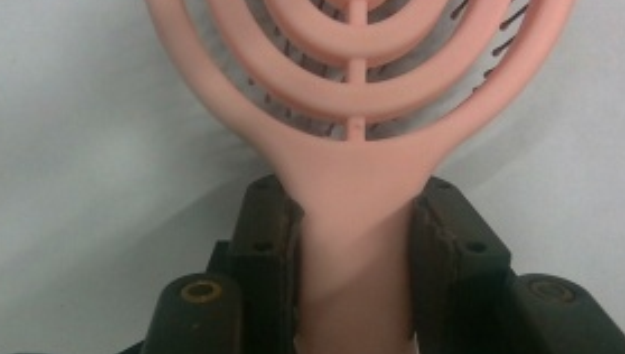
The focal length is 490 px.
depth from camera for point (162,216)
109 mm

Looking at this photo, what's the depth of point (72,229)?
109 mm

Say the depth of point (274,77).
80 mm

what is distance between point (162,216) and point (41,155)
31 mm

